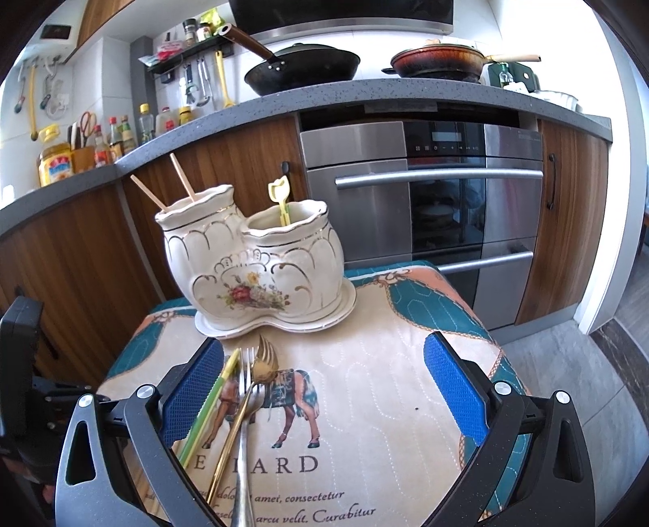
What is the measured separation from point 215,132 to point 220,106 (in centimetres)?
64.2

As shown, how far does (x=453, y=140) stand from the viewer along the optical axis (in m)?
0.413

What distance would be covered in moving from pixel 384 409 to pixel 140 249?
668 mm

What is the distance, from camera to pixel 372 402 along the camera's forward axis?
0.542ft

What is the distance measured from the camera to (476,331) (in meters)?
0.200

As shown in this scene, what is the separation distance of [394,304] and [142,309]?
611 mm

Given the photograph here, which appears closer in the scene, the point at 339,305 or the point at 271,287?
the point at 271,287

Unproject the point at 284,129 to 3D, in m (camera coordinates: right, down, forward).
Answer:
(-0.075, -0.262, 0.417)

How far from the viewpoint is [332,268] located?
0.216 m

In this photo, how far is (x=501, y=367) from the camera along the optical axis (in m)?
0.157

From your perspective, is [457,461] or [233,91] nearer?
[457,461]

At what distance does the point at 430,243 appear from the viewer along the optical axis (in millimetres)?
530

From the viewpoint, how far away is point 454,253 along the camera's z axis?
1.769ft

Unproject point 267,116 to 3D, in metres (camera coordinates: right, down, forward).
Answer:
(-0.104, -0.273, 0.384)

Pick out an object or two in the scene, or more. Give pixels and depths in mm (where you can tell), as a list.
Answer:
- green-handled pick [211, 401]
- gold fork [260, 361]: 202 mm
- counter [365, 93]: 358 mm
- white ceramic two-pot holder [252, 276]: 209 mm
- steel oven [426, 195]: 473 mm
- silver fork [243, 446]: 143 mm

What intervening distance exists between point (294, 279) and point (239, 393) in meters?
0.113

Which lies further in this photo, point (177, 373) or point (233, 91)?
point (233, 91)

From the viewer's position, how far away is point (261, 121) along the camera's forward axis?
0.401 meters
